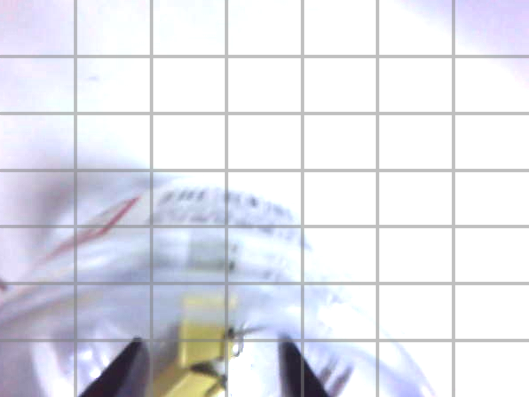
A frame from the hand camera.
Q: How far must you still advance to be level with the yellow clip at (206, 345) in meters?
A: Roughly 0.020 meters
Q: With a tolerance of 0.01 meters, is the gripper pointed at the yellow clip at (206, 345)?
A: No
